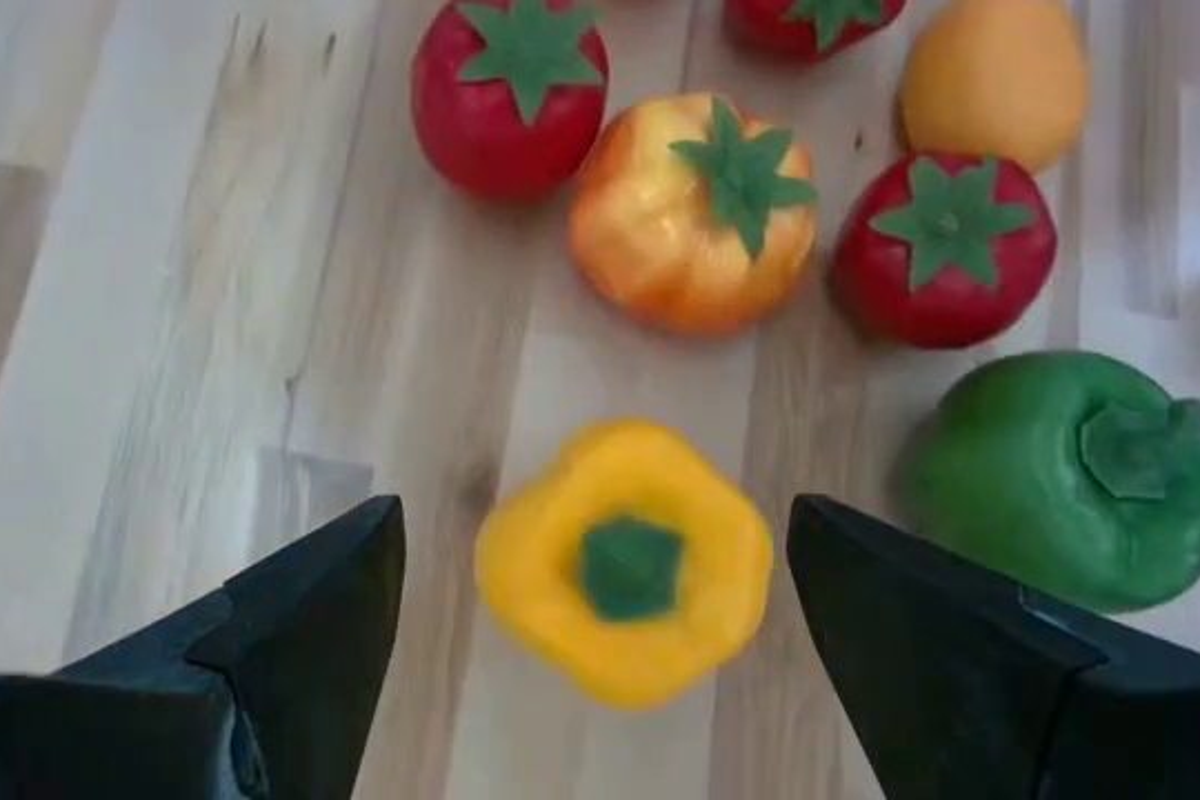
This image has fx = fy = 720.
Which side of the yellow pepper near (625,547), left or right in the camera view, faces away from the orange near (996,74)? Answer in JSON.
=> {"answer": "left"}
Suppose a coordinate system puts the yellow pepper near (625,547) at a lower x than the orange near (996,74). Toward which image side, left or right, does x increase? Answer in JSON.
=> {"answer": "right"}
